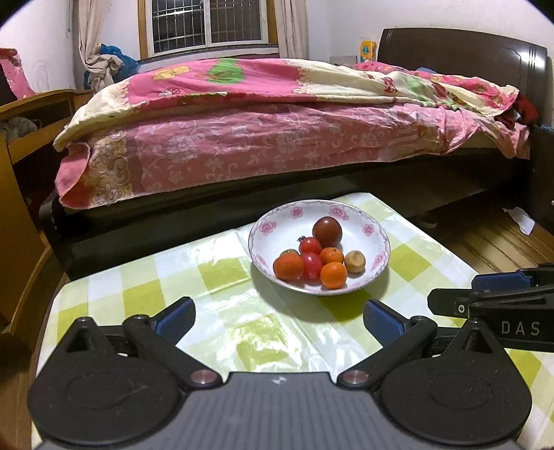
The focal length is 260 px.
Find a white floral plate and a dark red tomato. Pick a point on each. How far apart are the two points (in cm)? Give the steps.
White floral plate: pixel (370, 230), depth: about 35.1 cm
Dark red tomato: pixel (327, 231), depth: about 33.5 cm
Gap in the image plane: about 6.6 cm
Depth gap = 35.1 - 33.5 = 1.6 cm
Distance = sqrt(gap in the image plane^2 + depth gap^2) = sqrt(6.6^2 + 1.6^2) = 6.8 cm
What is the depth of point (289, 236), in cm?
37.6
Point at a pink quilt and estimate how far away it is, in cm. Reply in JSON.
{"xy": [277, 138], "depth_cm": 37.7}
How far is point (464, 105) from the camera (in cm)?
66.7
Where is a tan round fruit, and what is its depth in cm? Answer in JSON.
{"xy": [355, 261], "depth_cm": 30.2}
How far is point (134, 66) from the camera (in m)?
1.796
